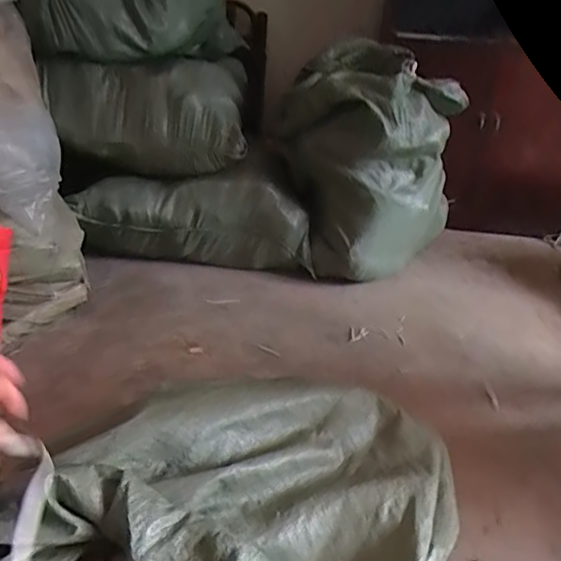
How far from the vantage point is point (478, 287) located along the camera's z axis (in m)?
1.86

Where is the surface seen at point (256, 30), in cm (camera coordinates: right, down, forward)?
(-10.4, -108.2, 233.0)

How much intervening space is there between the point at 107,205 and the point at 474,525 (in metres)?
1.27

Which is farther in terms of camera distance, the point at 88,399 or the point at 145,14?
the point at 145,14

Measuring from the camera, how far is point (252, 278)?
5.825 feet

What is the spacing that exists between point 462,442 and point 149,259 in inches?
44.95

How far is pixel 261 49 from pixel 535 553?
222.3 cm

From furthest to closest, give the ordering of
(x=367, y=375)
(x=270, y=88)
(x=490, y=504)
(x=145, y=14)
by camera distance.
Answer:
(x=270, y=88) > (x=145, y=14) > (x=367, y=375) > (x=490, y=504)

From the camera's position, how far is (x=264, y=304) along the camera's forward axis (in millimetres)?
1669

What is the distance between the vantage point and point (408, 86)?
1572 mm

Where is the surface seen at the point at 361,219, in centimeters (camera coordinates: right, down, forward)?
(25.4, -18.9, 167.7)

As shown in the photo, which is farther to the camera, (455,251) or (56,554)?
(455,251)

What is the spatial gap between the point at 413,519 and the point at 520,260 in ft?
4.90

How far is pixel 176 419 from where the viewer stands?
849 millimetres

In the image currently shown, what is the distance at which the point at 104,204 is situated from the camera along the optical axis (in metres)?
1.59

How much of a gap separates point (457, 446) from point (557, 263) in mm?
1176

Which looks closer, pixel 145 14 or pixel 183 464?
pixel 183 464

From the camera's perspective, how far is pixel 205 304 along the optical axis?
1593 mm

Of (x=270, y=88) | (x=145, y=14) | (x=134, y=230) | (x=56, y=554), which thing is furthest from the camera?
(x=270, y=88)

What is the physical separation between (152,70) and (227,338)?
76.7 centimetres

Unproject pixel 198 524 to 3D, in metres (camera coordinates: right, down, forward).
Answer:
(-0.107, 0.318, 0.700)

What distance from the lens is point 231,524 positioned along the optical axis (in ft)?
2.56

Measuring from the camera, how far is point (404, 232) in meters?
1.75
